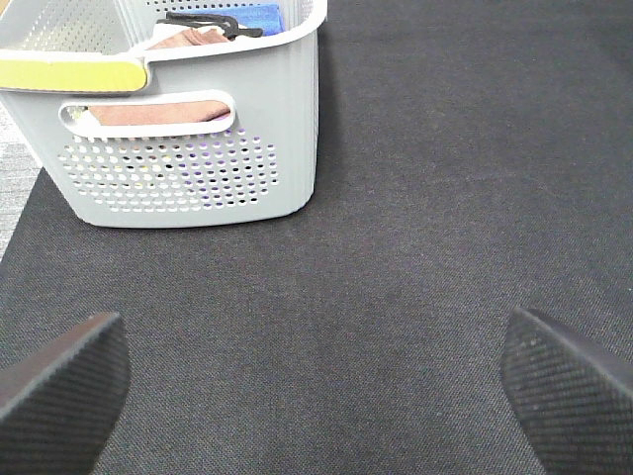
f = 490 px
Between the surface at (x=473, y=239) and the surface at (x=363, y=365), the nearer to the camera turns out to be the surface at (x=363, y=365).
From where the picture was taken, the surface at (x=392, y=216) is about 17 inches away.
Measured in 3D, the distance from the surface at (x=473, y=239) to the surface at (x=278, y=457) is 9 inches.
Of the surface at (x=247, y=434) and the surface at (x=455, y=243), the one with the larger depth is the surface at (x=455, y=243).
